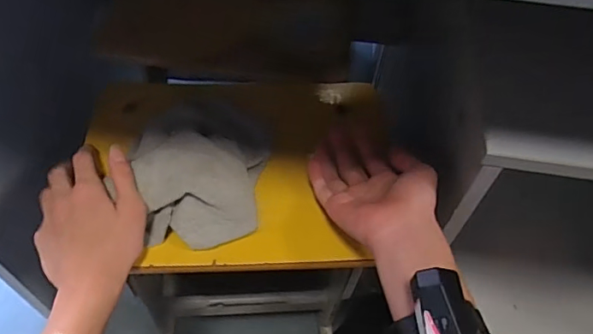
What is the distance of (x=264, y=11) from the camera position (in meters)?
0.63

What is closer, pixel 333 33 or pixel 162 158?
pixel 162 158

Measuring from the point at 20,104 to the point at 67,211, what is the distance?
0.28 m

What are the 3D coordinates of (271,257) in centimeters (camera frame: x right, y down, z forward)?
(-2.4, 8.8, 47.8)

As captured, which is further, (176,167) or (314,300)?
(314,300)

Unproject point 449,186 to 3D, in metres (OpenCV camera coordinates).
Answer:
(0.137, 0.017, 0.440)

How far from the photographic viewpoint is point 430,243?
0.39 metres

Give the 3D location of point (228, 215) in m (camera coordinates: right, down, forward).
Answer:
(-0.065, 0.047, 0.471)

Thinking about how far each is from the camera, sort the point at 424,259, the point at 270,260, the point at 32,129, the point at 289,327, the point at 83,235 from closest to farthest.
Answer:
the point at 424,259 < the point at 83,235 < the point at 270,260 < the point at 32,129 < the point at 289,327

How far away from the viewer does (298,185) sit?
51.7 centimetres

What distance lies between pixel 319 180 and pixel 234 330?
18.38 inches

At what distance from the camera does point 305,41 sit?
0.66 m

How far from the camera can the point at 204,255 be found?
0.47m

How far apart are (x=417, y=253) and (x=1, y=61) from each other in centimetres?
53.2

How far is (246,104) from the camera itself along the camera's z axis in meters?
0.65

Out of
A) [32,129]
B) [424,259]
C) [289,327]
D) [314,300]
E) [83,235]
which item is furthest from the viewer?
[289,327]

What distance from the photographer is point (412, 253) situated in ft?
1.27

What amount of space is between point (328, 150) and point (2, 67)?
411mm

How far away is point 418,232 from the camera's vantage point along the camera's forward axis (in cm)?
39.6

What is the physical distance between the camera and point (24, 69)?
0.63 meters

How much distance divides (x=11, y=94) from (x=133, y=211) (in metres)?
0.30

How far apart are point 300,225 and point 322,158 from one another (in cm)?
7.4

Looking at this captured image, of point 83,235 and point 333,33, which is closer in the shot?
point 83,235
